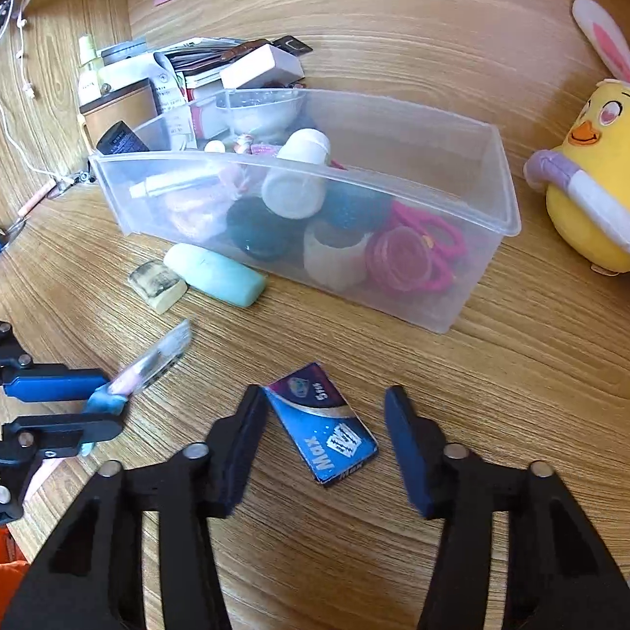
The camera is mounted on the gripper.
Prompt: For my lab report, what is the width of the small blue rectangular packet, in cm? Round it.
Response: approximately 3 cm

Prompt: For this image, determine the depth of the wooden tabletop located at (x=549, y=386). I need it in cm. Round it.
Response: approximately 13 cm

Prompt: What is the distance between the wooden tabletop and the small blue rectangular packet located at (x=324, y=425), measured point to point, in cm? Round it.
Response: approximately 12 cm

